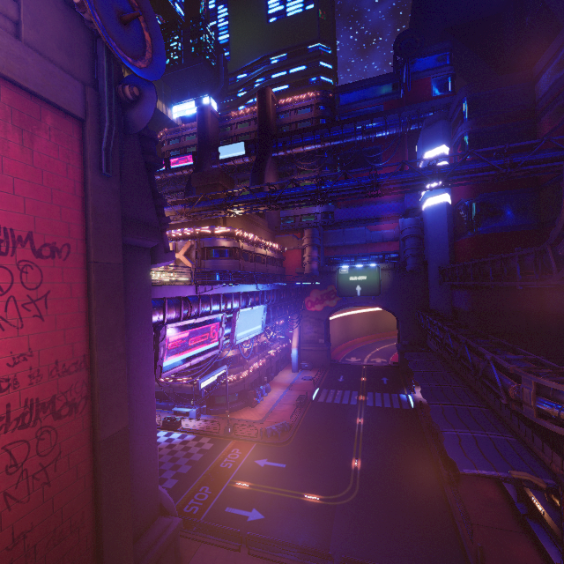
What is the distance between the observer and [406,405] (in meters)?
35.3

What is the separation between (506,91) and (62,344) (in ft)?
171

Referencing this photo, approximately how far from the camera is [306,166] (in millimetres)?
60625

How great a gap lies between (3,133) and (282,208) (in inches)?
939

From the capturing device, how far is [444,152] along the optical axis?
4362 cm

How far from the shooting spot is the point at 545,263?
17.7m

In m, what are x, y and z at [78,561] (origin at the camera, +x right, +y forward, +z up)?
(-6.63, 9.20, -9.13)

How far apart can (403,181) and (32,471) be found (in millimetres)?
28091

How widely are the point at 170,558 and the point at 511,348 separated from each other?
23.4 metres

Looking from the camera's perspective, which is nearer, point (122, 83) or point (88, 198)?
point (88, 198)

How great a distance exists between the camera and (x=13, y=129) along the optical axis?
8047 mm

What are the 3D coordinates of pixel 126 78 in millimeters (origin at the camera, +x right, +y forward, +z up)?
(-6580, 11930, 8593)

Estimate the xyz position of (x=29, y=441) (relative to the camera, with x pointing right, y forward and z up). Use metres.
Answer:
(-7.22, 8.06, -4.57)

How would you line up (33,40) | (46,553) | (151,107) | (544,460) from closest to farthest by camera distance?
(46,553) < (33,40) < (151,107) < (544,460)

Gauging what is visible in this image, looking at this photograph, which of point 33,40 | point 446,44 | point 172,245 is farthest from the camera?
point 446,44

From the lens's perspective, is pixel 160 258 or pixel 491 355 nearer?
pixel 160 258

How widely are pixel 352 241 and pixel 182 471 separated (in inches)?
1678

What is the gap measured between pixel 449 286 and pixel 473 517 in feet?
105

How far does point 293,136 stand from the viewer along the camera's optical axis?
192 ft

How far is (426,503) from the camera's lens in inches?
778

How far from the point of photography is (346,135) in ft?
182

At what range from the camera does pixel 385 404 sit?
35.8m

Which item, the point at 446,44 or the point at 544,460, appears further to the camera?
the point at 446,44
